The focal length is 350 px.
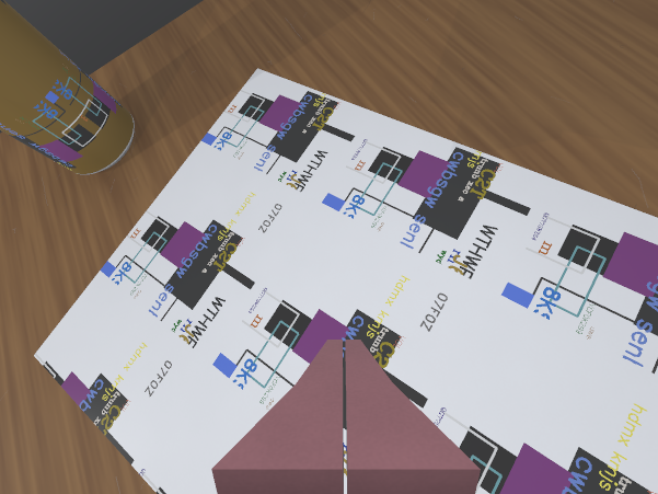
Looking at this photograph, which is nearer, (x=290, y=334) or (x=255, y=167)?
(x=290, y=334)

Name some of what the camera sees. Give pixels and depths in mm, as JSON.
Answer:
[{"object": "can", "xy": [49, 96], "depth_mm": 178}]

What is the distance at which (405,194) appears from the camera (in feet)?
0.562

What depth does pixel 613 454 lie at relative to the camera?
0.395 ft

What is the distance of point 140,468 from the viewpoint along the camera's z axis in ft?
0.520

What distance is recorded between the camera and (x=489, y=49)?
18.7 centimetres

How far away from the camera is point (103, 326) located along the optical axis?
0.616 feet

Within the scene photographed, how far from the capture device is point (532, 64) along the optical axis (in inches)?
7.02

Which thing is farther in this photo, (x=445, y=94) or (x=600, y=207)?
(x=445, y=94)

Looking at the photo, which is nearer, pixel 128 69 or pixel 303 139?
pixel 303 139

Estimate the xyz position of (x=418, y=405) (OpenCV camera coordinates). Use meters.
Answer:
(0.036, 0.064, 0.140)

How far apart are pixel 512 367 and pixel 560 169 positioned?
0.303 ft

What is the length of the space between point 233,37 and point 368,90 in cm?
11.2

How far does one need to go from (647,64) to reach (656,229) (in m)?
0.087

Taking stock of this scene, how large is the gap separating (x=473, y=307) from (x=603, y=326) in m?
0.048

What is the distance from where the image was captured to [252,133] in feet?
0.681

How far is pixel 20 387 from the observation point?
0.188 metres

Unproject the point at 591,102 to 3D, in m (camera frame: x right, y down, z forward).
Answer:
(0.127, -0.070, 0.164)
